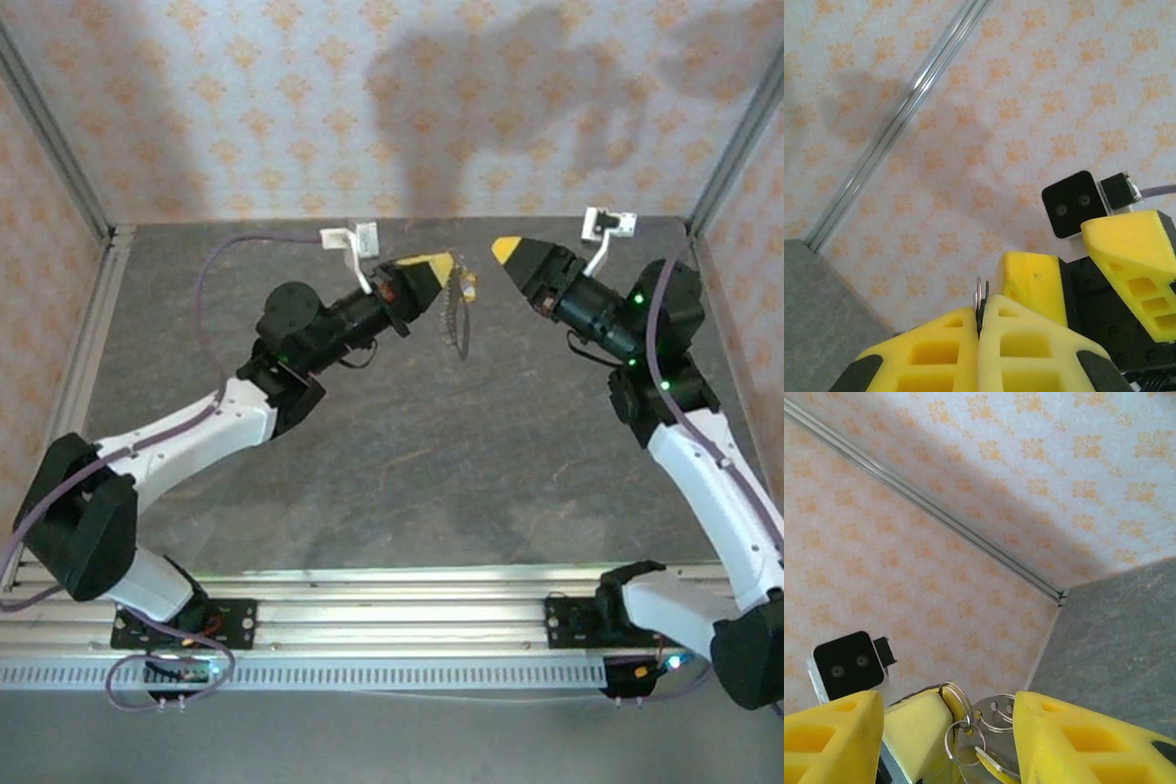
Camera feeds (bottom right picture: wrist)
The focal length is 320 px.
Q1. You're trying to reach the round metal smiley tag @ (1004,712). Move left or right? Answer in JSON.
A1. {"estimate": "right"}

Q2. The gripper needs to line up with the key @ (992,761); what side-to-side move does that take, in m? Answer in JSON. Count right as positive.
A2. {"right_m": 0.02}

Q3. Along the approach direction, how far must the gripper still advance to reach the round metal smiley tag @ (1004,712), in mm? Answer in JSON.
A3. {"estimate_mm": 34}

